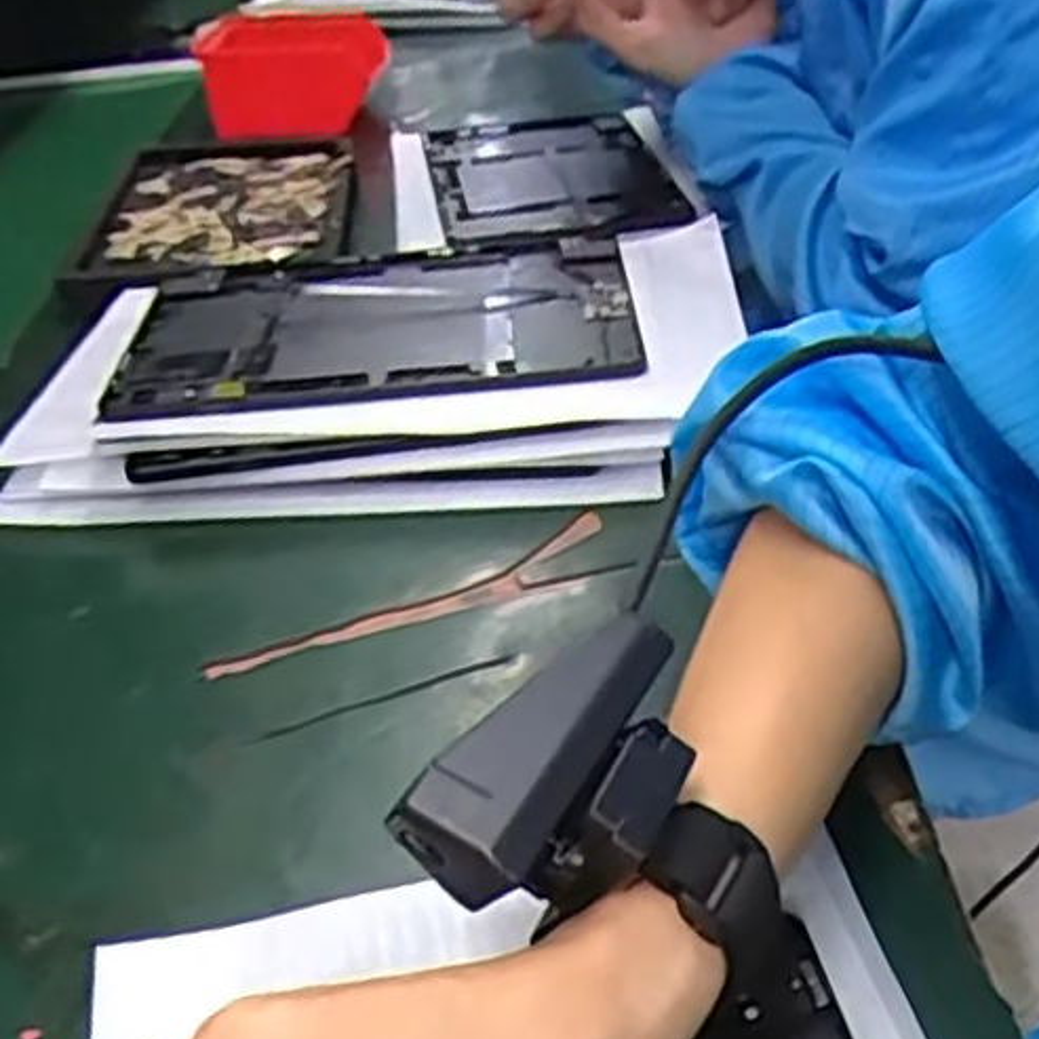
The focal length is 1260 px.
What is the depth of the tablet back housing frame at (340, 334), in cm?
61.2
